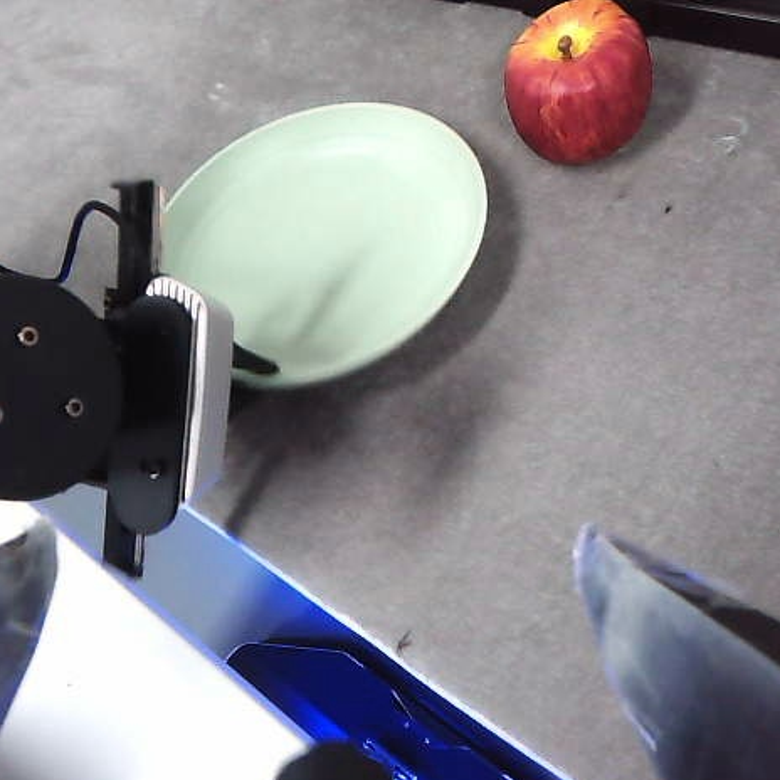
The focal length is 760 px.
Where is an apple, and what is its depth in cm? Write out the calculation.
Position in the image: (579, 79)
Opposite edges: (503, 82), (653, 82)
Size in pixels = 653 − 503 = 150 px
Real size ≈ 7.0 cm
Depth = focal length × real size ÷ size in pixels = 760 × 7.0 ÷ 150 = 35.5 cm
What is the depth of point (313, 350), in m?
0.420
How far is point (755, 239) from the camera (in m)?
0.356
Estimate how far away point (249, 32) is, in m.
0.555
